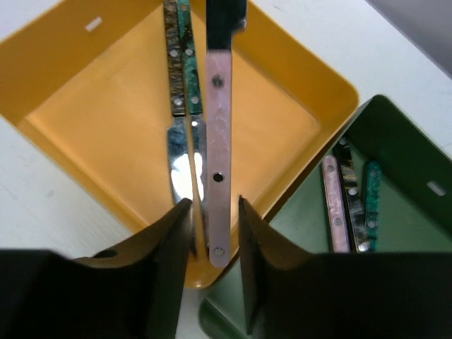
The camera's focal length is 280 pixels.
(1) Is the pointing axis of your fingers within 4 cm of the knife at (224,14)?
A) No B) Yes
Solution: A)
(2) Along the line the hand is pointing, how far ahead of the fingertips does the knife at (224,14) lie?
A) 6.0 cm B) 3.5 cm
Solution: B)
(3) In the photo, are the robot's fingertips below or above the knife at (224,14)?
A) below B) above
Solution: A)
